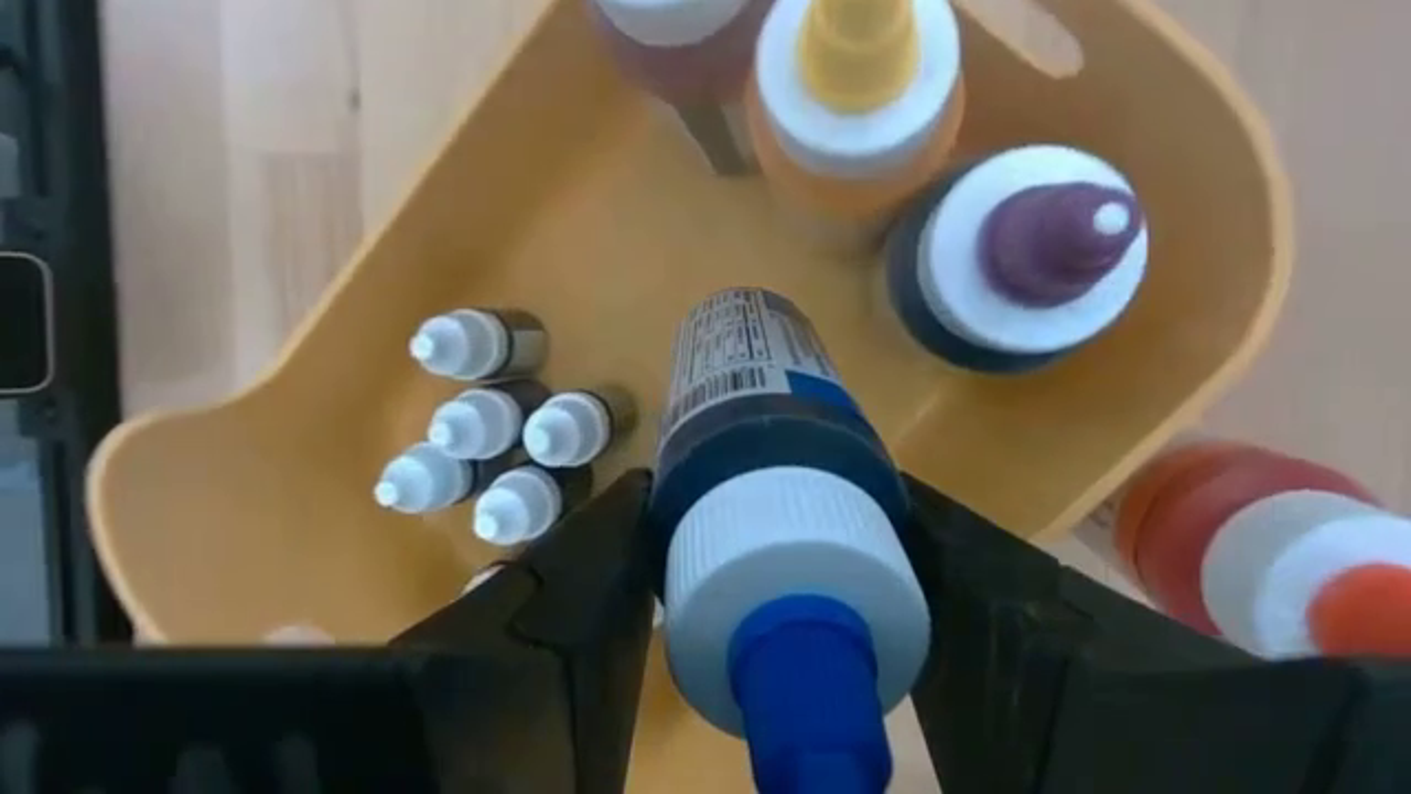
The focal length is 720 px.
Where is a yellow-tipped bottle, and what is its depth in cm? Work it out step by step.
Position in the image: (860, 65)
Edges: (799, 57), (916, 57)
Apparent span = 916 - 799 = 117 px
Physical span ≈ 1.4 cm
Distance from the camera = focal length * physical span / apparent span = 720 * 1.4 / 117 = 8.6 cm
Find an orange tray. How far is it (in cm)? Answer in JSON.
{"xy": [569, 221], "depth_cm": 19.5}
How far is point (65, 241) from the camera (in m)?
0.224
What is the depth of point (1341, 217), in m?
0.167
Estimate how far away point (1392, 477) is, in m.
0.169
